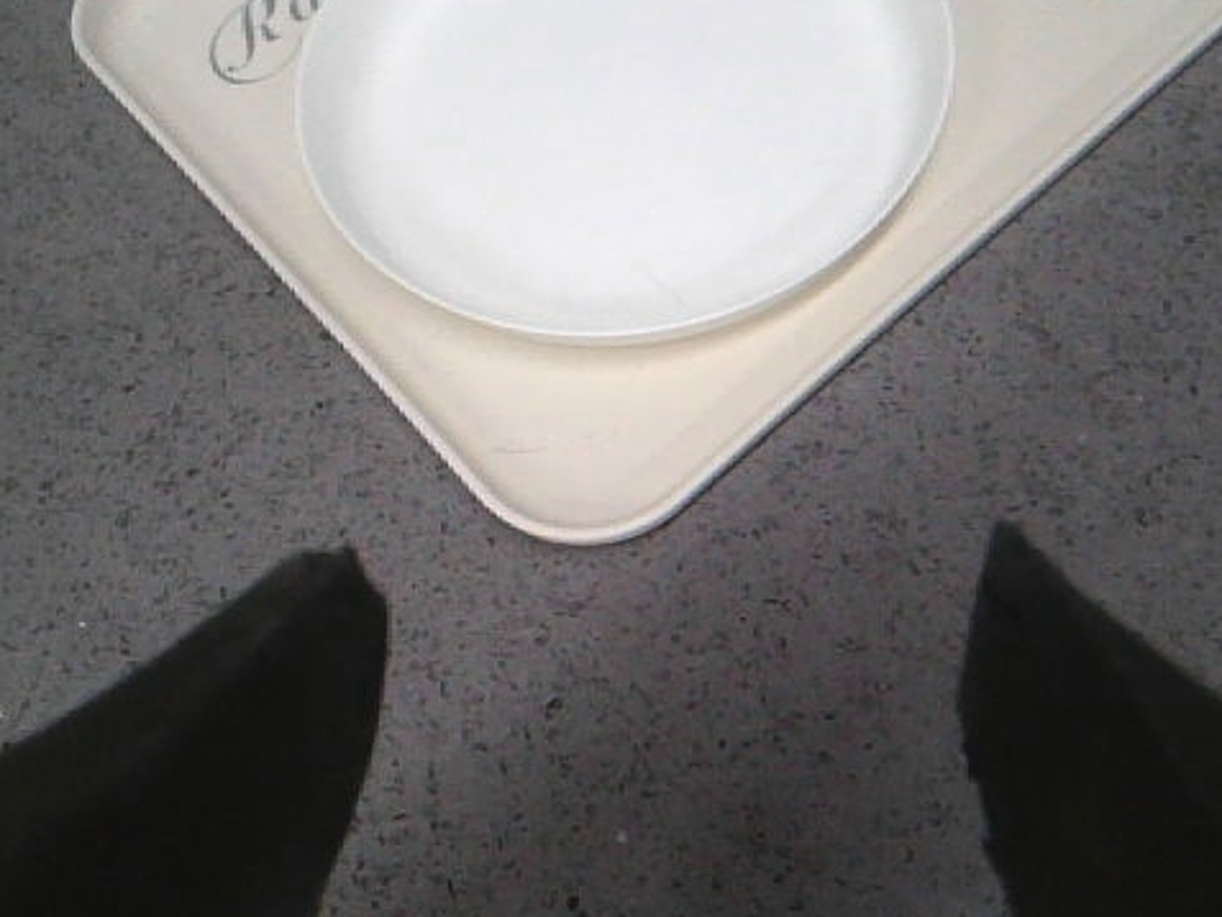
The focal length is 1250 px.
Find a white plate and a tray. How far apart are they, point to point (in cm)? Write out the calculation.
White plate: at (628, 75), depth: about 37.1 cm
Tray: at (582, 441), depth: about 31.6 cm
Difference across the image: about 10.5 cm
Depth difference = 37.1 - 31.6 = 5.5 cm
Distance = sqrt(difference across the image^2 + depth difference^2) = sqrt(10.5^2 + 5.5^2) = 11.9 cm
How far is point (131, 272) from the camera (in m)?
0.358
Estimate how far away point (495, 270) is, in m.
0.341
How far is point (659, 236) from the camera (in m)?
0.341
